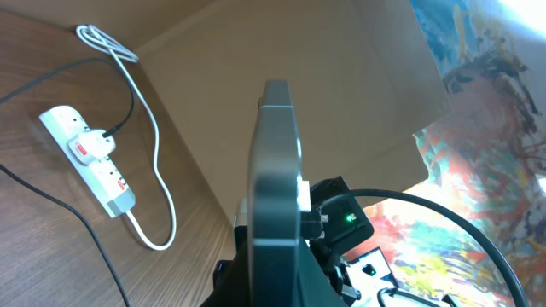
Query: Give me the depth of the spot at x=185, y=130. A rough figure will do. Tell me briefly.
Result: I'd estimate 0.88 meters.
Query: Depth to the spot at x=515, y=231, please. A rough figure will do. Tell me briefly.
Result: 2.19 meters.
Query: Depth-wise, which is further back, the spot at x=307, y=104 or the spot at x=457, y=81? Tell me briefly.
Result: The farther one is the spot at x=457, y=81.
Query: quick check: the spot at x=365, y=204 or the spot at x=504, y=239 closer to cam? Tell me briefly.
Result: It looks like the spot at x=365, y=204 is nearer.
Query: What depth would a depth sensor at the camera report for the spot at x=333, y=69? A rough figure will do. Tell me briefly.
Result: Approximately 0.79 meters.
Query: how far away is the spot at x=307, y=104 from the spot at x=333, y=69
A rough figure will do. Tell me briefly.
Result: My estimate is 0.12 meters.
